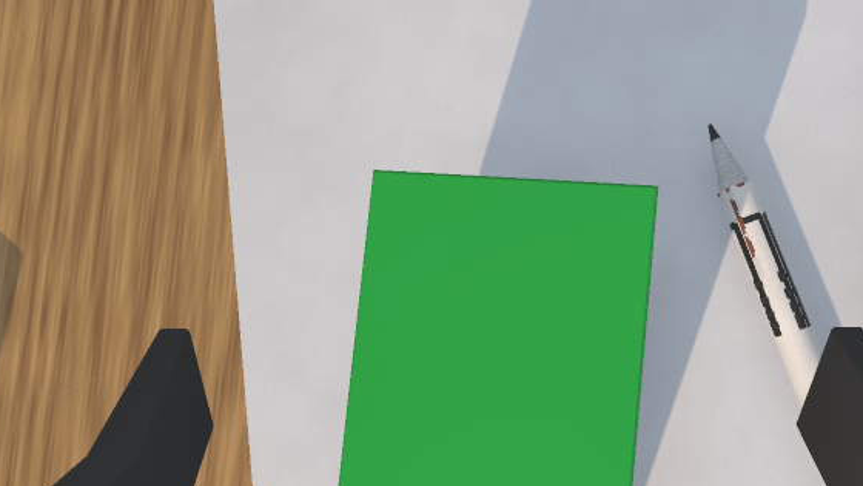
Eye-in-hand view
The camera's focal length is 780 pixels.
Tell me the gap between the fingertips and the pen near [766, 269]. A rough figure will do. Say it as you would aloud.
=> four inches
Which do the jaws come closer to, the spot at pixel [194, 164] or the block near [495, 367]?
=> the block near [495, 367]
